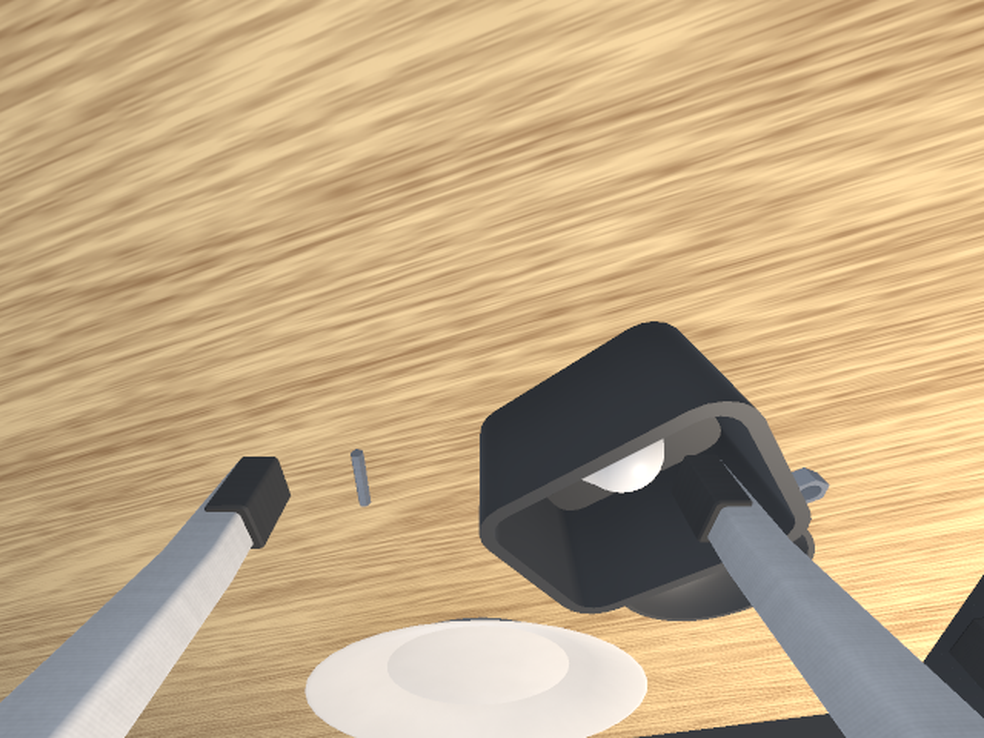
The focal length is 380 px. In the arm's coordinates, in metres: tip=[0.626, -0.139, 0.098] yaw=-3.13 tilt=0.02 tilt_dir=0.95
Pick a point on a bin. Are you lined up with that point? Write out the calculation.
Bin: pixel (600, 428)
Spot straight below the gripper: (484, 360)
Error right in the image ≈ 0.037 m
Error up in the image ≈ 0.000 m
Image right, in the arm's axes = (cos(yaw), sin(yaw)) = (cos(-3.13), sin(-3.13)) = (-1.000, -0.012)
Image up, in the arm's axes = (-sin(yaw), cos(yaw)) = (0.012, -1.000)
Move = error right × image right + error up × image up = 0.037 × (-1.000, -0.012) + 0.000 × (0.012, -1.000) = (-0.037, 0.000) m
Target = tip + move = (0.626, -0.139) + (-0.037, 0.000) = (0.589, -0.139) m
Distance to move = √((-0.037)² + 0.000²) = 0.037 m
Lined up (within 0.02 m)? 0.037 ≥ 0.02, so no
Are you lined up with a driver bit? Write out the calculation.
Driver bit: pixel (360, 477)
Spot straight below the gripper: (484, 360)
Error right in the image ≈ -0.058 m
Error up in the image ≈ -0.061 m
Image right, in the arm's axes = (cos(yaw), sin(yaw)) = (cos(-3.13), sin(-3.13)) = (-1.000, -0.012)
Image up, in the arm's axes = (-sin(yaw), cos(yaw)) = (0.012, -1.000)
Move = error right × image right + error up × image up = -0.058 × (-1.000, -0.012) + (-0.061) × (0.012, -1.000) = (0.057, 0.062) m
Target = tip + move = (0.626, -0.139) + (0.057, 0.062) = (0.683, -0.077) m
Distance to move = √(0.057² + 0.062²) = 0.084 m
Lined up (within 0.02 m)? 0.084 ≥ 0.02, so no
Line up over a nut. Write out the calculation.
Nut: pixel (814, 480)
Spot straight below the gripper: (484, 360)
Error right in the image ≈ 0.160 m
Error up in the image ≈ -0.061 m
Image right, in the arm's axes = (cos(yaw), sin(yaw)) = (cos(-3.13), sin(-3.13)) = (-1.000, -0.012)
Image up, in the arm's axes = (-sin(yaw), cos(yaw)) = (0.012, -1.000)
Move = error right × image right + error up × image up = 0.160 × (-1.000, -0.012) + (-0.061) × (0.012, -1.000) = (-0.161, 0.059) m
Target = tip + move = (0.626, -0.139) + (-0.161, 0.059) = (0.465, -0.080) m
Distance to move = √((-0.161)² + 0.059²) = 0.171 m
Lined up already (within 0.02 m)? 0.171 ≥ 0.02, so no
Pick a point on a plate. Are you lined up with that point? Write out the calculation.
Plate: pixel (477, 683)
Spot straight below the gripper: (484, 360)
Error right in the image ≈ -0.002 m
Error up in the image ≈ -0.306 m
Image right, in the arm's axes = (cos(yaw), sin(yaw)) = (cos(-3.13), sin(-3.13)) = (-1.000, -0.012)
Image up, in the arm's axes = (-sin(yaw), cos(yaw)) = (0.012, -1.000)
Move = error right × image right + error up × image up = -0.002 × (-1.000, -0.012) + (-0.306) × (0.012, -1.000) = (-0.002, 0.306) m
Target = tip + move = (0.626, -0.139) + (-0.002, 0.306) = (0.624, 0.167) m
Distance to move = √((-0.002)² + 0.306²) = 0.306 m
Lined up (within 0.02 m)? 0.306 ≥ 0.02, so no
